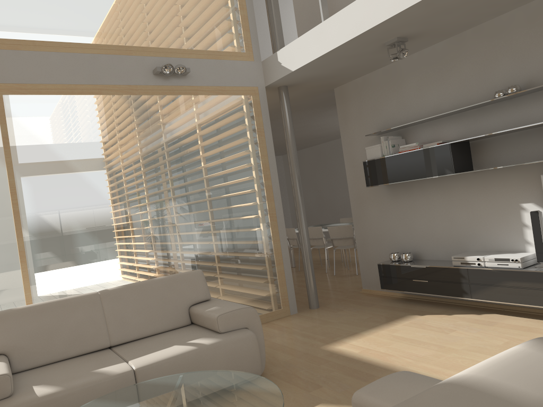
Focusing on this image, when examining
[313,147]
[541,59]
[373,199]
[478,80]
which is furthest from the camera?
[313,147]

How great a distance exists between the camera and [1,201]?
406 cm

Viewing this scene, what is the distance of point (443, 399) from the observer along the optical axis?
105cm

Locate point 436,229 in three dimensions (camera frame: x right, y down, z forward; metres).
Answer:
(1.78, 0.28, 5.07)

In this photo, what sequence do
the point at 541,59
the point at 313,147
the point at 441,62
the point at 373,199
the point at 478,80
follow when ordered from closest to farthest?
1. the point at 541,59
2. the point at 478,80
3. the point at 441,62
4. the point at 373,199
5. the point at 313,147

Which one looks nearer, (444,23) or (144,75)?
(444,23)

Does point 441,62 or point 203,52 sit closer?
point 441,62

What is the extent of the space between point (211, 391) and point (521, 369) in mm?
1758

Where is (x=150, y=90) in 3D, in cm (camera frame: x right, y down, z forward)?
(-124, -115, 481)

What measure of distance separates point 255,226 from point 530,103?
9.71 ft

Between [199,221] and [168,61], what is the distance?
1.71 m

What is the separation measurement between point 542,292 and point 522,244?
55 cm

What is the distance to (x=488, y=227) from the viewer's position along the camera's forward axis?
4557 mm

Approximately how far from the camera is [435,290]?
481cm

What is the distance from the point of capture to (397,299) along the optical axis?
5530mm

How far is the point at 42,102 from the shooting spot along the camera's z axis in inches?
168

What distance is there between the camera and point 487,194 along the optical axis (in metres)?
4.52

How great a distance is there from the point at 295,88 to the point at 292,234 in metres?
3.60

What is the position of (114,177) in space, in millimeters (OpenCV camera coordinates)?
(-1522, -249, 4551)

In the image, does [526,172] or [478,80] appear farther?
[478,80]

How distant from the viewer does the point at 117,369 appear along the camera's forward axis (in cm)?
301

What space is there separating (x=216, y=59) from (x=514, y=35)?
9.71 ft

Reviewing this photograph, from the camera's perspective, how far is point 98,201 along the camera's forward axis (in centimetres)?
446
